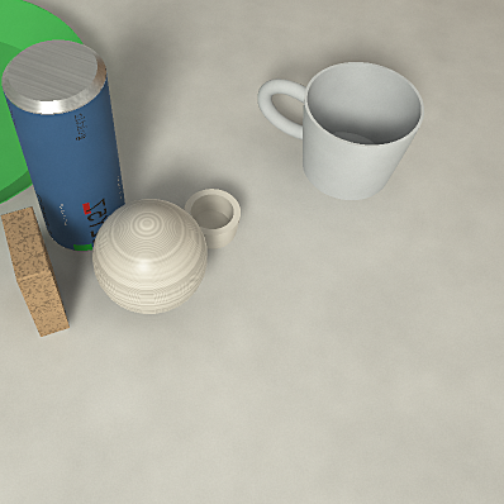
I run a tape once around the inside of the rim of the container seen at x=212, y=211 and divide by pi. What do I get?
27 millimeters.
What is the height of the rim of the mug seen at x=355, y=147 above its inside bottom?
59 millimeters.
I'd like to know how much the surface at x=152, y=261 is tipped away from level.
37 degrees.
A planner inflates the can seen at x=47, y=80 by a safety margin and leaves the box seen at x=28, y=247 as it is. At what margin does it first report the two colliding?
14 millimeters.
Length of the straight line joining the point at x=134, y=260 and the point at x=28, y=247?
56 millimeters.
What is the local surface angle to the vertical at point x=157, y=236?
74 degrees.
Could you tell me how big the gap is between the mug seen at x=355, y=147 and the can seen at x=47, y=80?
112 millimeters.
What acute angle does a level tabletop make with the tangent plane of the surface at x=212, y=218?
0 degrees.
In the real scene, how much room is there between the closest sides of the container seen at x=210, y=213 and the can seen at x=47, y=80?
38 millimeters.
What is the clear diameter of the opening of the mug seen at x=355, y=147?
71 millimeters.
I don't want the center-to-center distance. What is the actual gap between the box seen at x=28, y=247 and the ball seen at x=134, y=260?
23 millimeters.
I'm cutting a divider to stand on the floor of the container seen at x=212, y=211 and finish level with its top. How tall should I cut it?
16 millimeters.
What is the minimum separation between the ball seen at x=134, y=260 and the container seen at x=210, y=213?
8 millimeters.
